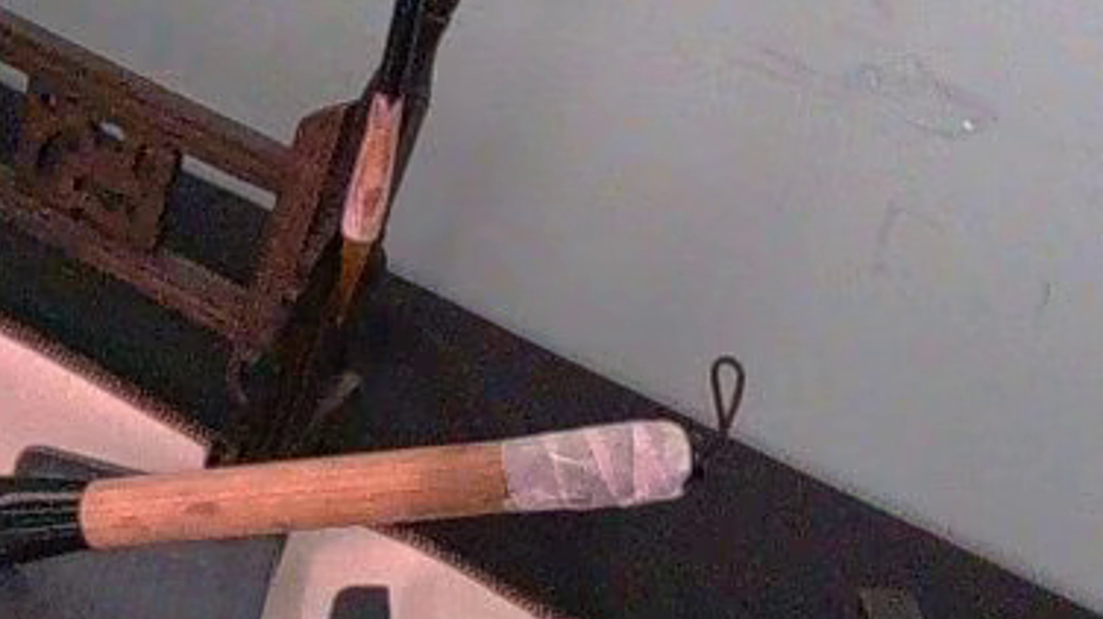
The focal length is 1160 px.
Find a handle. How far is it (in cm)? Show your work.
Pixel: (608, 464)
Edges: (80, 519), (690, 458)
Size in pixels = √((690 − 80)² + (519 − 458)²) = 613 px
Physical size ≈ 11.3 cm
Depth = focal length × physical size ÷ size in pixels = 1160 × 11.3 ÷ 613 = 21.4 cm
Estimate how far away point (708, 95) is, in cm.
43.6
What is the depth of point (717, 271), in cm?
46.0
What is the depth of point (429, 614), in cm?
32.7
